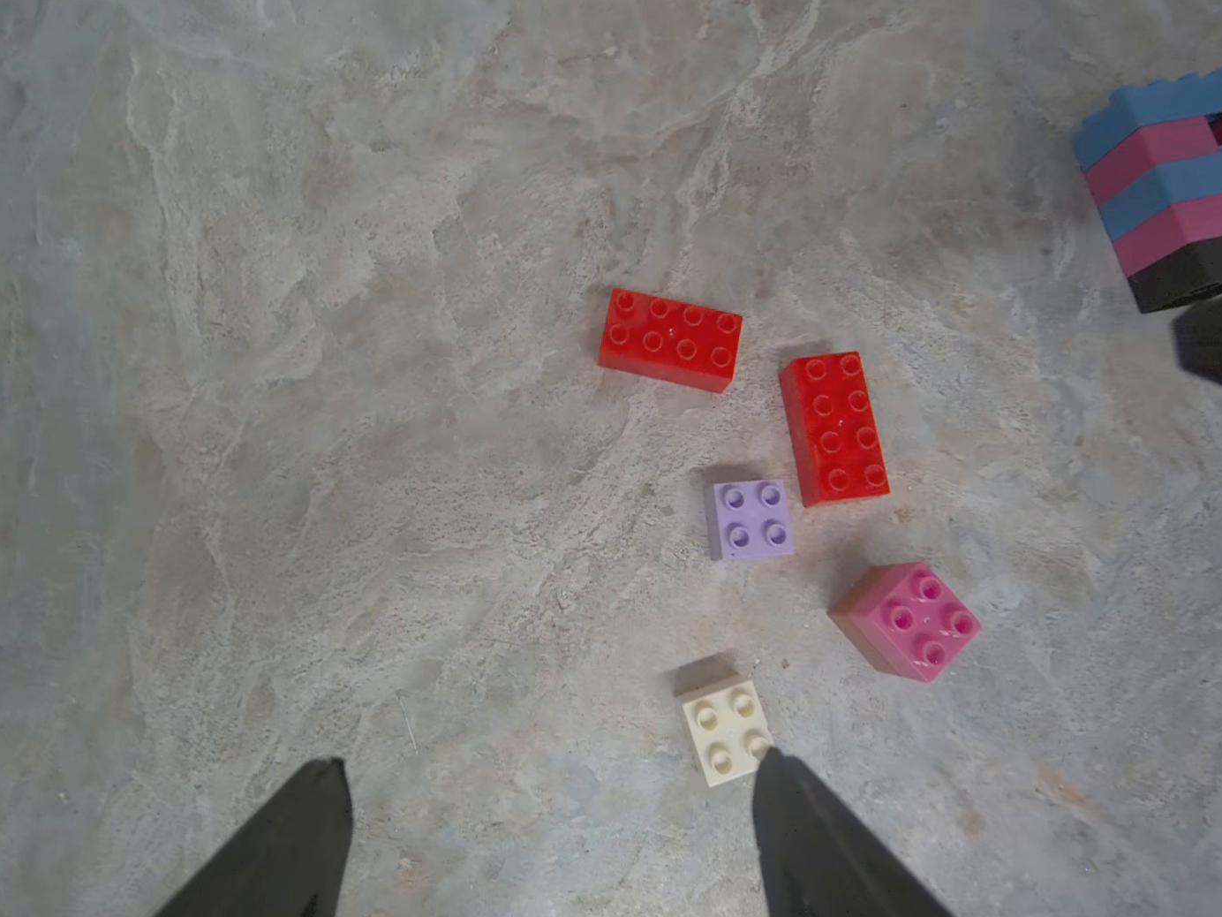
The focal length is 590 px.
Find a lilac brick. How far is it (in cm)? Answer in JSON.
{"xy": [745, 506], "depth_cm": 25.5}
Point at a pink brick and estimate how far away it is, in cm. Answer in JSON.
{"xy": [904, 617], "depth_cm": 23.3}
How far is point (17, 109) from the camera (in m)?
0.33
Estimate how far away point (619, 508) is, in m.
0.27
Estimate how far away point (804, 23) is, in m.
0.32
